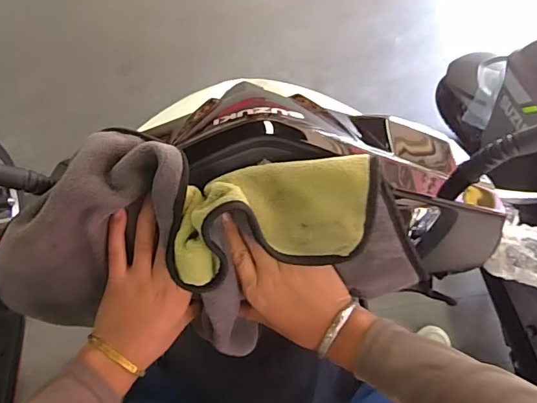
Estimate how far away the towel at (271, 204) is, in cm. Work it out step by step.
Edges: (7, 225), (422, 271)
Physical size: about 38.6 cm
Size in pixels = sqrt((422 - 7)^2 + (271 - 225)^2) = 418 px
Focal length: about 460 px
Distance = focal length * physical size / size in pixels = 460 * 38.6 / 418 = 42.5 cm
